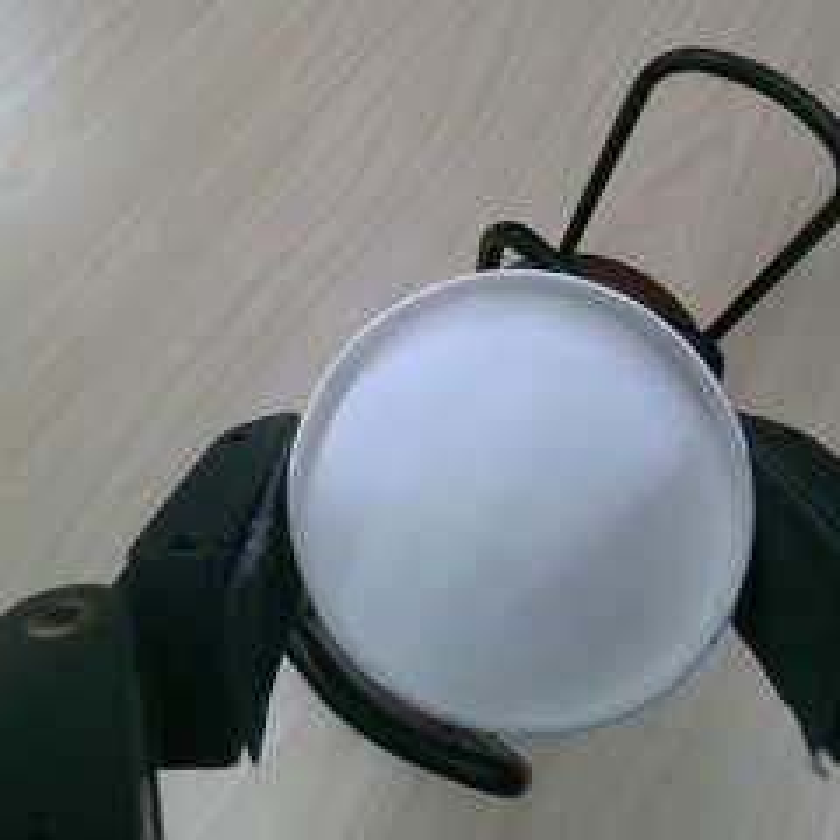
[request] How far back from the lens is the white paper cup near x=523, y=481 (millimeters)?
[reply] The white paper cup near x=523, y=481 sits about 84 mm away.
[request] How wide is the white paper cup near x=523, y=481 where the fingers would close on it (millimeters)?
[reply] Somewhere near 51 mm.
